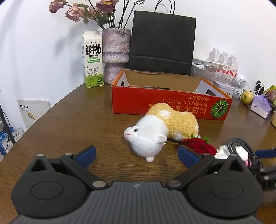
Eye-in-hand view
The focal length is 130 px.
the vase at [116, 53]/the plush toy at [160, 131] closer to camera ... the plush toy
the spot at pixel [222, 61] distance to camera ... 52.3 centimetres
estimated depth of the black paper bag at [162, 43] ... 44.1 centimetres
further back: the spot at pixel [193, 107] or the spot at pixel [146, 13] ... the spot at pixel [146, 13]
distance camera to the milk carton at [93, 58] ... 43.8 centimetres
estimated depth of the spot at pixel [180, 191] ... 5.5 centimetres
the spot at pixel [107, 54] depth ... 45.8 centimetres
